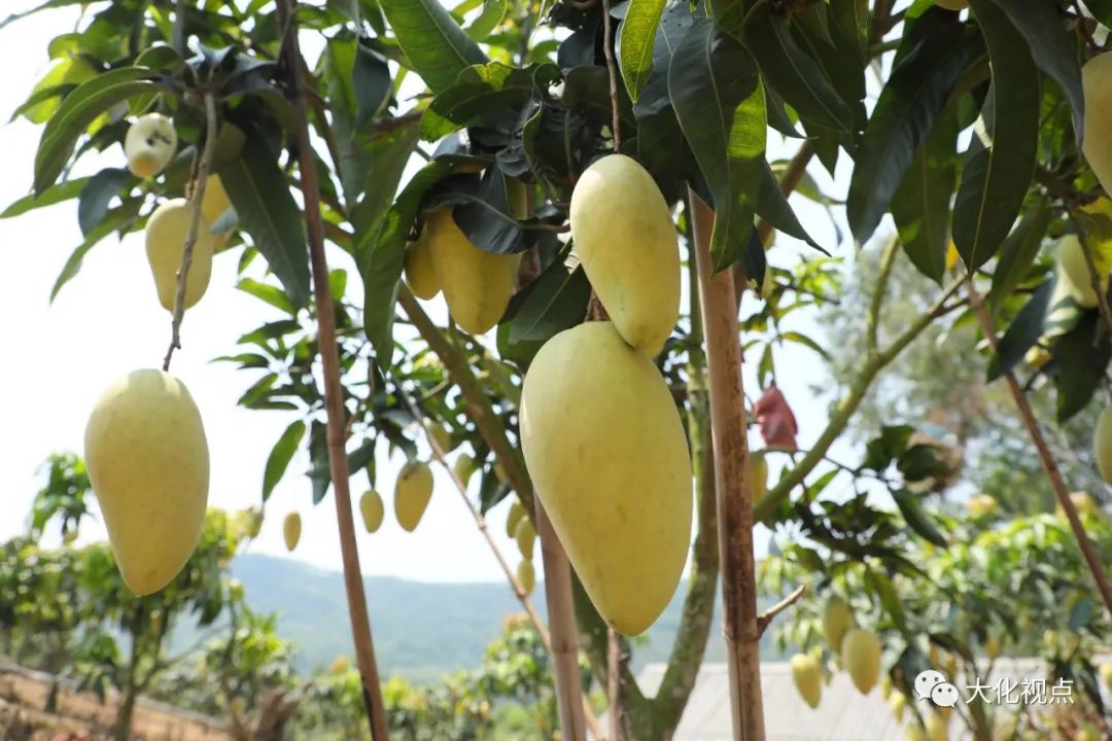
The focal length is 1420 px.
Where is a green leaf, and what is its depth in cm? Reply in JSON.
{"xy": [722, 130], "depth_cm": 67.7}
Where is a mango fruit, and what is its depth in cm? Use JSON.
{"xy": [610, 469], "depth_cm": 62.6}
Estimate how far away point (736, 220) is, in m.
0.68
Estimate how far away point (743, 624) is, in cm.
85.8
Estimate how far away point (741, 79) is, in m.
0.69
